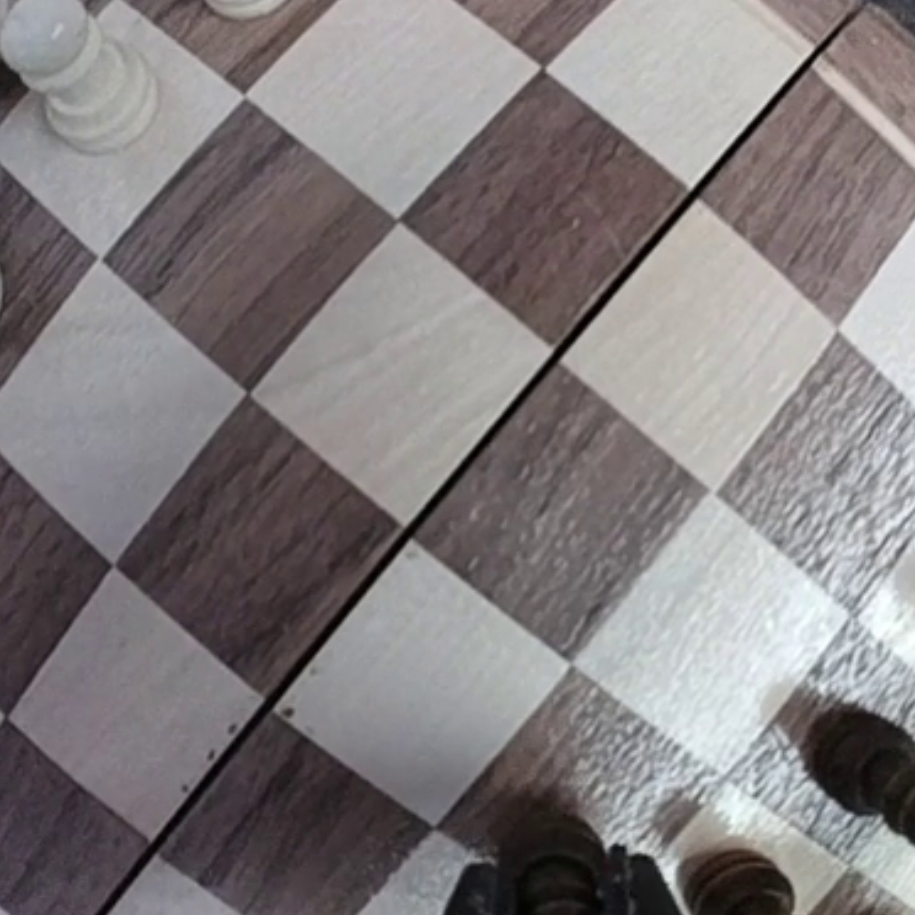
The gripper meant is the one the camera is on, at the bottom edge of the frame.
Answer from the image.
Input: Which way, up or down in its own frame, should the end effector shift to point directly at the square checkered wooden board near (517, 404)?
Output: In gripper coordinates, pointing straight at the square checkered wooden board near (517, 404) requires the gripper to move up.
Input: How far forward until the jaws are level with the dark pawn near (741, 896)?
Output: Roughly 0.4 inches ahead of the tips.
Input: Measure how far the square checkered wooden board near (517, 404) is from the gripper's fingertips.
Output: Estimated at 2.5 inches.
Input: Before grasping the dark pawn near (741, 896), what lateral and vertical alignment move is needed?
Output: Move 1.0 inches to the right and 0.6 inches down to align with the dark pawn near (741, 896).
